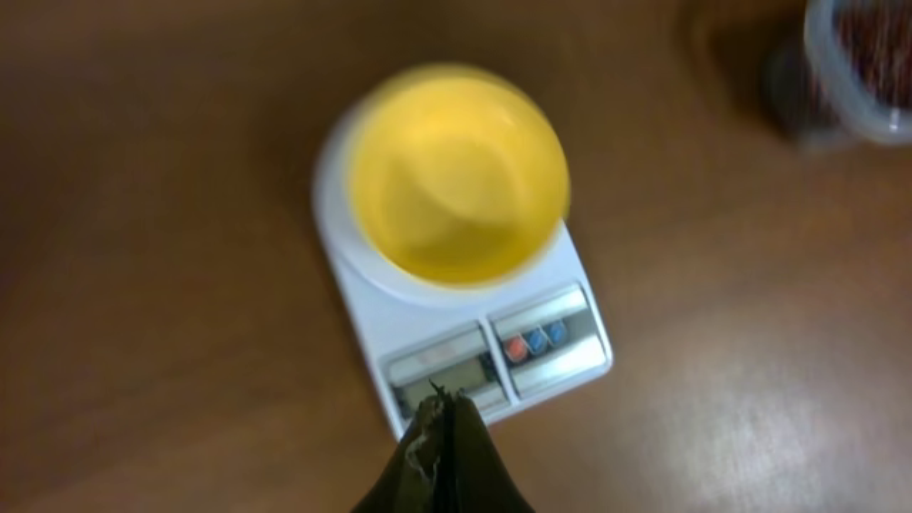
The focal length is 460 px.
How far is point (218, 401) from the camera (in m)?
0.291
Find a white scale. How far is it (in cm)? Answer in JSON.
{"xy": [505, 342], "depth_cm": 30.0}
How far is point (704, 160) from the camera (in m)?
0.363
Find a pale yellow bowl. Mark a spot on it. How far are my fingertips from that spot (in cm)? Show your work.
Where the fingertips would meet: pixel (452, 420), depth ~ 9.5 cm
Pale yellow bowl: pixel (460, 183), depth ~ 29.0 cm
Forward = object depth - fingertip depth = 29.0 - 9.5 = 19.5 cm
Right of the fingertips ~ 0.3 cm
Down from the fingertips ~ -8.0 cm
Straight-line distance = sqrt(forward**2 + right**2 + down**2) = sqrt(19.5**2 + 0.3**2 + (-8.0)**2) = 21.1 cm
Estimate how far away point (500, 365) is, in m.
0.299
